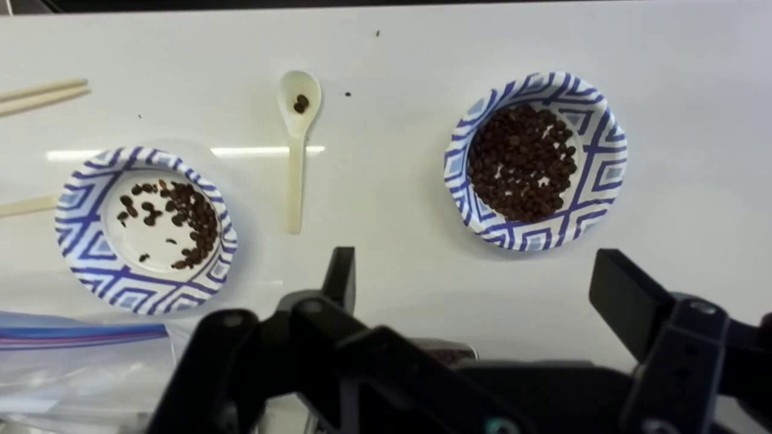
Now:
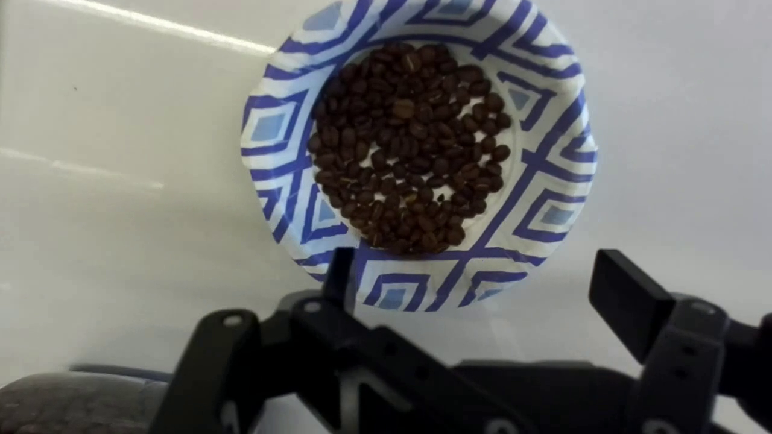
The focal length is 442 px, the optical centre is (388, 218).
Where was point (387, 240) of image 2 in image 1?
[520, 214]
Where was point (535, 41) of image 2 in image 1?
[577, 90]
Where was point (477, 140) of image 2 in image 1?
[556, 147]
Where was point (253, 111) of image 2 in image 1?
[448, 158]
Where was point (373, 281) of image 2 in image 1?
[520, 236]
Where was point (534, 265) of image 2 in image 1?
[609, 204]
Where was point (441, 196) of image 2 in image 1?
[543, 183]
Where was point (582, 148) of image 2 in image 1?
[616, 133]
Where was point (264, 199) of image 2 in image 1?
[458, 202]
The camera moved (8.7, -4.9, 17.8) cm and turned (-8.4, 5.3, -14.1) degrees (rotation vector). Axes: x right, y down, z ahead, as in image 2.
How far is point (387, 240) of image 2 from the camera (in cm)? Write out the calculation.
Match in image 1: (520, 214)
Lens distortion: small
Corrected for the turn = (520, 214) rotated by (8.4, -5.3, 14.1) degrees = (483, 177)
Shift in x = 483 - 387 = 96 px
Pixels from centre = 483 - 388 = 95 px
Depth = (focal length * move right - pixels from centre * move ahead) / shift = (442 * 8.7 - 95 * 17.8) / 96 = (3845.4 - 1691) / 96 = 2154.4 / 96 = 22.4 cm
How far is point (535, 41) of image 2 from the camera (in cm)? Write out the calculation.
Match in image 1: (577, 90)
Lens distortion: small
Corrected for the turn = (577, 90) rotated by (8.4, -5.3, 14.1) degrees = (571, 70)
Shift in x = 571 - 535 = 36 px
Pixels from centre = 571 - 388 = 183 px
Depth = (focal length * move right - pixels from centre * move ahead) / shift = (442 * 8.7 - 183 * 17.8) / 36 = (3845.4 - 3257.4) / 36 = 588 / 36 = 16.3 cm
